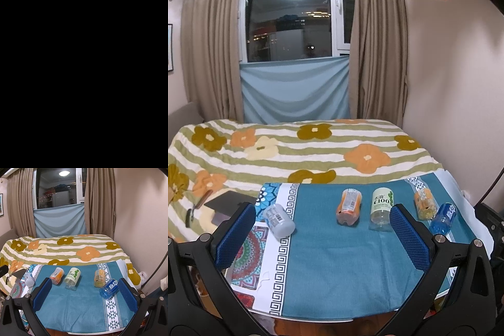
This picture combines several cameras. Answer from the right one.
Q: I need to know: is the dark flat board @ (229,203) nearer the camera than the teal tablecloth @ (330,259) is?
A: no
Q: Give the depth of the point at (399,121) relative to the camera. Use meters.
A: about 1.483 meters
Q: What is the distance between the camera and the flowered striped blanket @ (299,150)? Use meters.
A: about 0.993 meters
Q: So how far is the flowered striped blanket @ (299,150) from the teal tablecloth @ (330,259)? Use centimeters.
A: about 77.3 centimeters
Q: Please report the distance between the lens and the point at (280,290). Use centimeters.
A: about 25.2 centimeters
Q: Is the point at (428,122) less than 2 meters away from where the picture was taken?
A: yes
